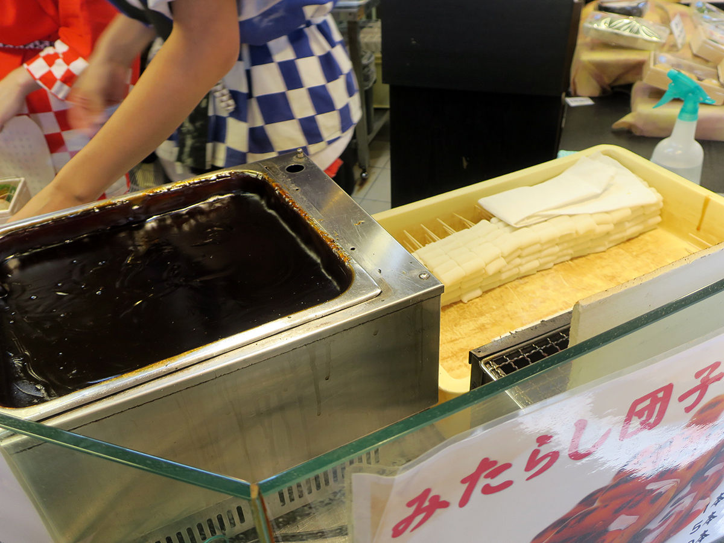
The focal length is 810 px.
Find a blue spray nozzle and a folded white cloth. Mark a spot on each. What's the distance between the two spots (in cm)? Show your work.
Blue spray nozzle: at (685, 94), depth ~ 152.2 cm
Folded white cloth: at (572, 193), depth ~ 146.8 cm
Offset across the image ~ 29.6 cm
Depth offset = 152.2 - 146.8 = 5.4 cm
Total distance = sqrt(offset across the image**2 + depth offset**2) = sqrt(29.6**2 + 5.4**2) = 30.1 cm
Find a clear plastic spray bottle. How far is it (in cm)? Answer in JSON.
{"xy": [683, 130], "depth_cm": 155.3}
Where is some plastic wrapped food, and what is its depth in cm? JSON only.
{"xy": [625, 30], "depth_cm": 212.9}
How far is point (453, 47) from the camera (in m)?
1.832
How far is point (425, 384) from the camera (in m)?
1.112
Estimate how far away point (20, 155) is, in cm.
186.6
